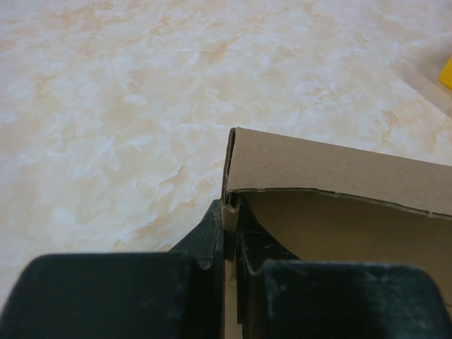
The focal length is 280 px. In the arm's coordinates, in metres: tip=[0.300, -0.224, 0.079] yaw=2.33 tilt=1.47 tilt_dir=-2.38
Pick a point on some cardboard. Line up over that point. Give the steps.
Cardboard: at (299, 185)
Where the gripper would land: (232, 247)
Offset right in the picture: about 0.021 m
Offset up in the picture: about -0.028 m (measured in the arm's xy plane; from this camera angle, the point appears above the landing spot)
Picture right, in the arm's axes = (cos(yaw), sin(yaw)) = (cos(2.33), sin(2.33)) = (-0.688, 0.725)
Picture up, in the arm's axes = (-sin(yaw), cos(yaw)) = (-0.725, -0.688)
Move = offset right * picture right + offset up * picture up = 0.021 * (-0.688, 0.725) + (-0.028) * (-0.725, -0.688) = (0.006, 0.034) m
Goal = tip + move = (0.300, -0.224) + (0.006, 0.034) = (0.306, -0.190) m
Length of the move = sqrt(0.006^2 + 0.034^2) = 0.035 m
Lined up to begin with (within 0.02 m)? 0.035 >= 0.02, so no
